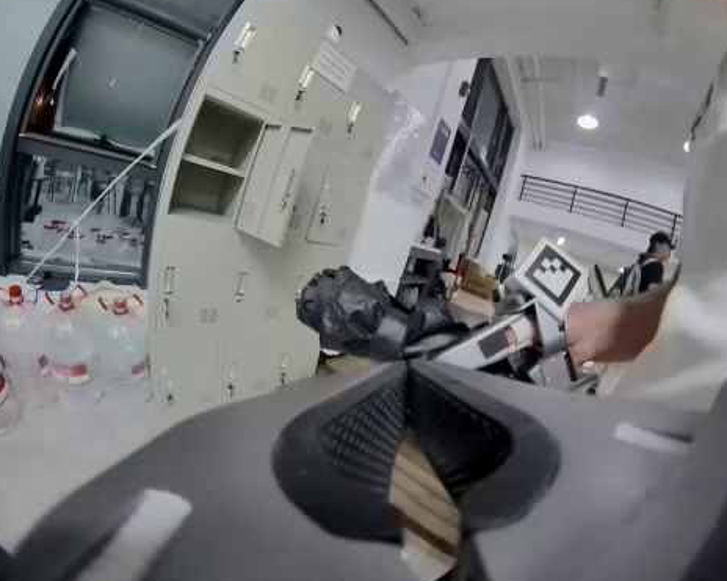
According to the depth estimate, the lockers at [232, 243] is 87.2 centimeters from the camera.
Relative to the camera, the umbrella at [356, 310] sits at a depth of 24.4 centimeters.
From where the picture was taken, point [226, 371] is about 106.3 centimeters away.
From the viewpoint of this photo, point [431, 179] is 230.8 centimeters away.
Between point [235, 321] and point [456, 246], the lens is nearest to point [235, 321].
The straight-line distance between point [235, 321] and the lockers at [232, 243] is 35.0 centimeters.
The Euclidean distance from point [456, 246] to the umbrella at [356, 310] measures 294.8 centimeters.
